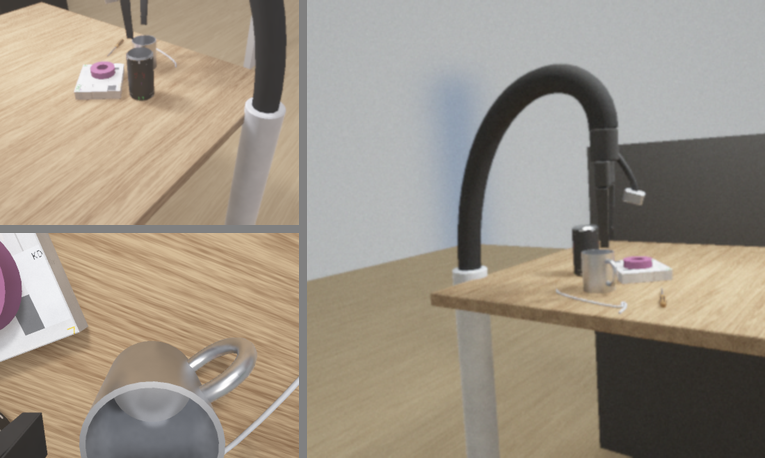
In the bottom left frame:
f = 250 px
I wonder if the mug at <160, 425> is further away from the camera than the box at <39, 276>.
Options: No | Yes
Yes
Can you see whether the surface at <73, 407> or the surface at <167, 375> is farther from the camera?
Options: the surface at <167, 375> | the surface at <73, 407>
the surface at <73, 407>
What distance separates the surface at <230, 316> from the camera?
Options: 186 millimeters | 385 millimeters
186 millimeters
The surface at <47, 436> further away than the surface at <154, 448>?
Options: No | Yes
Yes
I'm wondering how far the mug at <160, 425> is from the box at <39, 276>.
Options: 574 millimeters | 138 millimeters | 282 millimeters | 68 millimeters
138 millimeters
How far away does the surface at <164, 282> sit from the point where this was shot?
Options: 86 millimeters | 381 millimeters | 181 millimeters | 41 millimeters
181 millimeters
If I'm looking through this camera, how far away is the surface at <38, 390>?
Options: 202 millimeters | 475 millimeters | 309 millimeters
202 millimeters
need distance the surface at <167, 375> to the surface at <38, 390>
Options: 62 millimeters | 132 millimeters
132 millimeters
